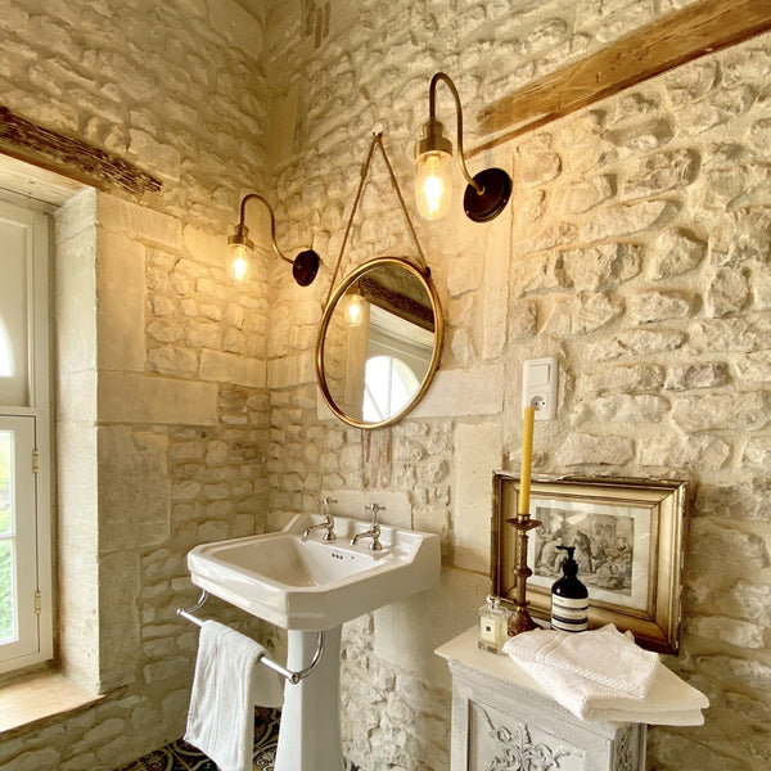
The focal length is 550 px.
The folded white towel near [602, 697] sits 92 cm from the camera.
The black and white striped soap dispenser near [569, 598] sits 113 cm from the camera.
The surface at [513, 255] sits 143 cm from the camera.
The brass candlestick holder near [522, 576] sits 118 cm from the camera.
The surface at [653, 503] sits 116 cm from the camera.
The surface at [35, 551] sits 172 cm from the camera.
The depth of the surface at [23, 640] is 169 cm.
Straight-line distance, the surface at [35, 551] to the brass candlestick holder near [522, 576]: 149 cm.
